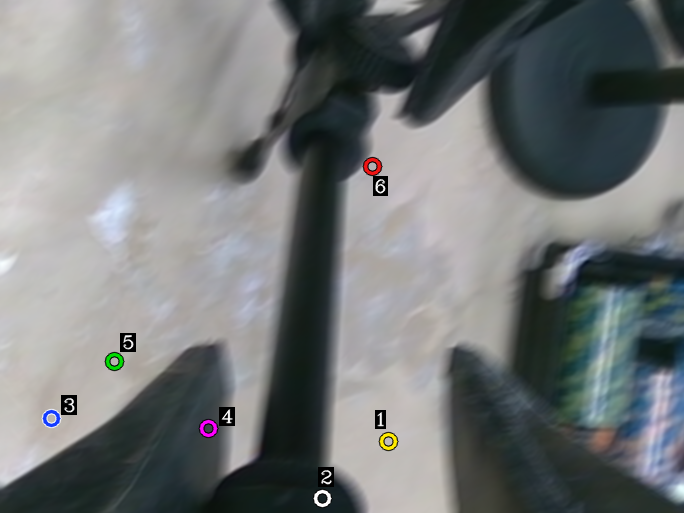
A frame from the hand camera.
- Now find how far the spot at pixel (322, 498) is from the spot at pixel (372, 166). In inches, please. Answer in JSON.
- {"result_in": 12.8}
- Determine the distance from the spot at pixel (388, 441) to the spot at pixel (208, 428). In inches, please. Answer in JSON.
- {"result_in": 12.9}
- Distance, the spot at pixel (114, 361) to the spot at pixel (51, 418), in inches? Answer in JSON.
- {"result_in": 1.3}
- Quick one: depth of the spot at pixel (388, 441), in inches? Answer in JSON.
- {"result_in": 17.8}
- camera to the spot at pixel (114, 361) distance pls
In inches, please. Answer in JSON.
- {"result_in": 15.2}
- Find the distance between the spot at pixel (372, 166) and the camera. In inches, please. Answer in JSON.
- {"result_in": 17.1}
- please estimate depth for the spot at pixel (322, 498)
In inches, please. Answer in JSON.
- {"result_in": 4.6}
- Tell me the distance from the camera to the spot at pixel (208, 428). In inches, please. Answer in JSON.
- {"result_in": 5.3}
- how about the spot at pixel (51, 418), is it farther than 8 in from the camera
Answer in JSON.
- {"result": true}
